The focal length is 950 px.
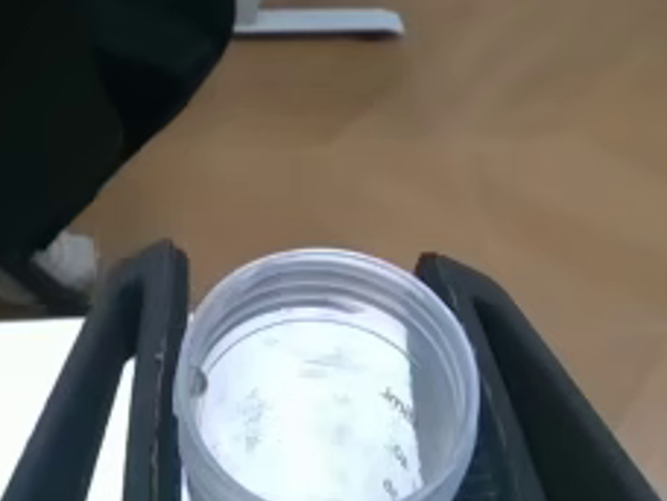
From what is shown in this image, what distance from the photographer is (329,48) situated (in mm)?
1679

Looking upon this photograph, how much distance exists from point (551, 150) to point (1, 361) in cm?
134.2

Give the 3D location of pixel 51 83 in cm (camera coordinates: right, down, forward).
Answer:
(-24.4, -14.3, 80.9)

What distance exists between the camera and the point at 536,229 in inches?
56.50

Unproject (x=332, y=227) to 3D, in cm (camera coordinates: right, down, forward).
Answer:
(-0.6, -3.1, 138.1)

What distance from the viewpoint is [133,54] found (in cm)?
85.7

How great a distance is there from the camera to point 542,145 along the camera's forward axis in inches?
61.86

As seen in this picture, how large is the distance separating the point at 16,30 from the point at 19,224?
222 mm

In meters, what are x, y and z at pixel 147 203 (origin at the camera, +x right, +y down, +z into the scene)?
(-0.271, -0.066, 1.362)

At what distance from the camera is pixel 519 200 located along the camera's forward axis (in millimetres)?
1476

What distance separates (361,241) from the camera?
1.371 metres

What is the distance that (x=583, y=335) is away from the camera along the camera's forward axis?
4.286 feet

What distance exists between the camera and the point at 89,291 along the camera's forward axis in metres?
1.196

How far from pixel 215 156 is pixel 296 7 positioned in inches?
16.96

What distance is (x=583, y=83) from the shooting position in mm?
1696
